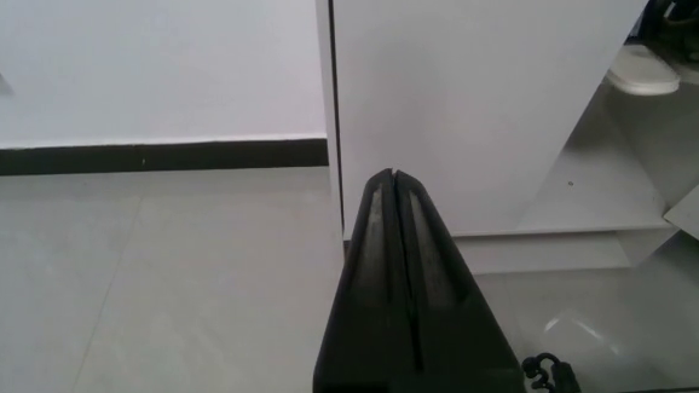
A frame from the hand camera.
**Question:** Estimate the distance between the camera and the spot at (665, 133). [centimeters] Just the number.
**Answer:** 60.6

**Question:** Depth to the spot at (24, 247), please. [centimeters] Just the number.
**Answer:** 74.8

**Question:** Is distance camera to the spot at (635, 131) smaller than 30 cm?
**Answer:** No.

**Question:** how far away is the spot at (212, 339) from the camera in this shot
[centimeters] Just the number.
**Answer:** 64.6

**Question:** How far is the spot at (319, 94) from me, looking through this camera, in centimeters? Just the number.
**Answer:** 73.5

